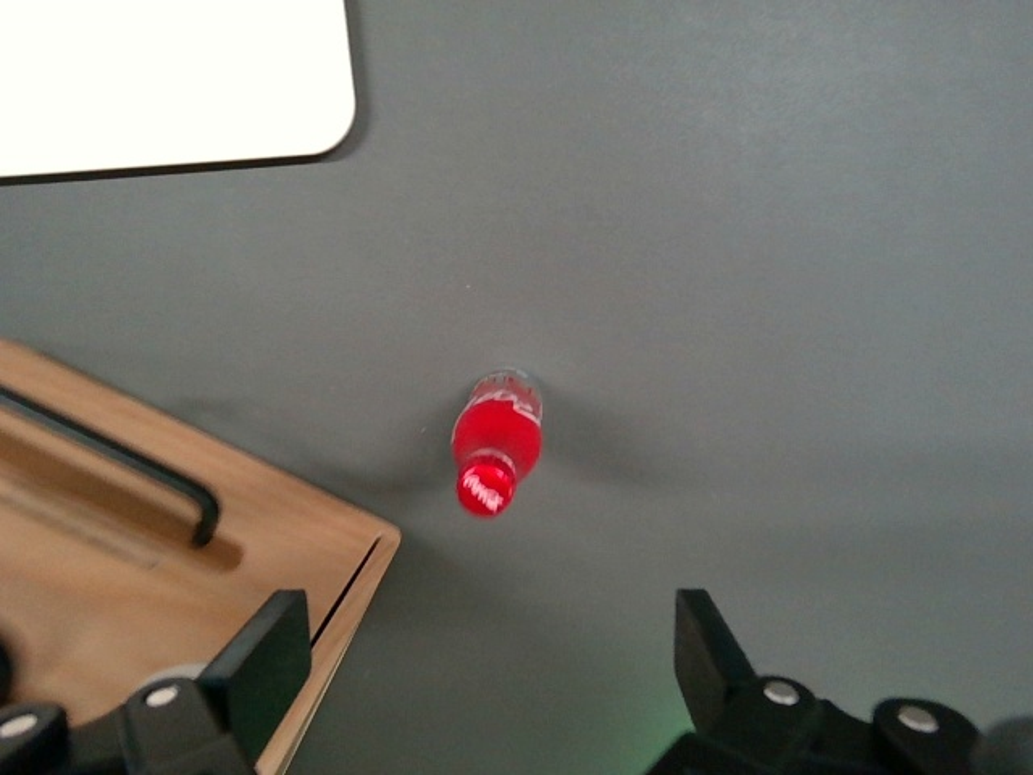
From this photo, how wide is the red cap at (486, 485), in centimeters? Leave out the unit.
2.9

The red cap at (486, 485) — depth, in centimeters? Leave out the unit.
30.9

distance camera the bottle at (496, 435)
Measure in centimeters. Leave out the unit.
35.2

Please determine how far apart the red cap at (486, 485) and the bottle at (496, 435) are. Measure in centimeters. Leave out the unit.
4.8

